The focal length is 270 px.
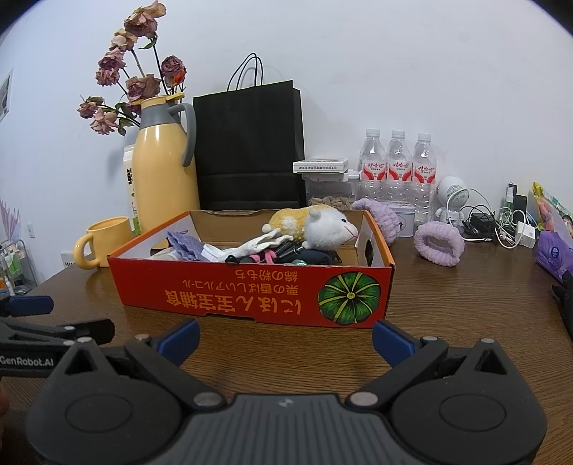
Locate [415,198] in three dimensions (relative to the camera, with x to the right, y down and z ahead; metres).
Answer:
(0.305, -0.141, 0.566)

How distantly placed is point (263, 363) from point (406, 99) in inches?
25.35

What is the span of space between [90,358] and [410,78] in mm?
736

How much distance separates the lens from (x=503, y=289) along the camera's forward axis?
30.1 cm

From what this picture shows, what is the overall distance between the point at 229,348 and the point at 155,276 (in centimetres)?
11.7

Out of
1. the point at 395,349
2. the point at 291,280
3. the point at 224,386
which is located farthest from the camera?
the point at 291,280

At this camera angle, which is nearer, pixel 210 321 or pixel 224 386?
pixel 224 386

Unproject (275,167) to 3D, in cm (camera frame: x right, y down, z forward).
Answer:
(-2.3, -19.3, 54.5)

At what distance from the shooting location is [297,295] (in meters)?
0.252

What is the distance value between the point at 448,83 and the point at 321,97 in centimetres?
34.0

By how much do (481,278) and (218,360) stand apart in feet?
1.288

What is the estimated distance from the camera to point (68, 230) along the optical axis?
932mm

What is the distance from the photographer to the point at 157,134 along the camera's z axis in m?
0.432

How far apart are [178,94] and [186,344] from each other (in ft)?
1.610

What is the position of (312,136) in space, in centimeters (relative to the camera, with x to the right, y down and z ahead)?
(6.3, -30.0, 60.9)

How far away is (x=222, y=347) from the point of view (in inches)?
9.49

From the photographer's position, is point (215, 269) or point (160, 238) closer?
point (215, 269)

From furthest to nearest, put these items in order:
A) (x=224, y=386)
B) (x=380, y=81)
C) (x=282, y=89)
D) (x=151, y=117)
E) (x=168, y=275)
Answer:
(x=380, y=81) → (x=282, y=89) → (x=151, y=117) → (x=168, y=275) → (x=224, y=386)

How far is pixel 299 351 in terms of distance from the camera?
234mm

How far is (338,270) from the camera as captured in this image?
23.4 cm

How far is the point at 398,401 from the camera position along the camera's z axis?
5.2cm

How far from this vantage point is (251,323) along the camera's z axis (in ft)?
0.899

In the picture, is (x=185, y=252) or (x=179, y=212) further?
(x=179, y=212)
